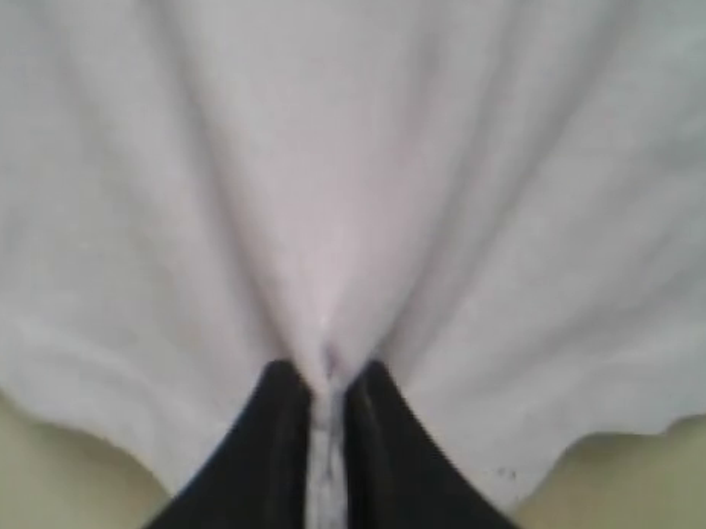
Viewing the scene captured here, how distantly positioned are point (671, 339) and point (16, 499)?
16.8cm

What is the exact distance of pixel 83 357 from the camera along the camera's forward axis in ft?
0.584

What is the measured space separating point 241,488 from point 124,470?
11.9 cm

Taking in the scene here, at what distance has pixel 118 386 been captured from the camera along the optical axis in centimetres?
18.0

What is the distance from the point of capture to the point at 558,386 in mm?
187

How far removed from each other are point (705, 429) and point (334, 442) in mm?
134

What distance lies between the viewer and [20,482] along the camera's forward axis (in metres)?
0.188

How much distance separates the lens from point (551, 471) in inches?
7.72

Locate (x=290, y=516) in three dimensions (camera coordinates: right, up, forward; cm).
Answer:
(-0.6, -2.5, 7.7)

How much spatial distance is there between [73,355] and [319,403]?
0.320 ft

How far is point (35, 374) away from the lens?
0.176 metres

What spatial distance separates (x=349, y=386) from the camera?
0.349 ft

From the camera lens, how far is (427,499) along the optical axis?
0.080 metres

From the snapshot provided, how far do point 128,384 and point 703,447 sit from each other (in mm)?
145

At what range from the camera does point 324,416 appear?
100 mm

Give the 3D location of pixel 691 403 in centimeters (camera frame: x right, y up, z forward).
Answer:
(8.3, -3.4, 19.4)

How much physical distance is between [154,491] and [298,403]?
0.107 meters

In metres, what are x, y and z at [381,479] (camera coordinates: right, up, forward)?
(0.003, -0.023, 0.083)
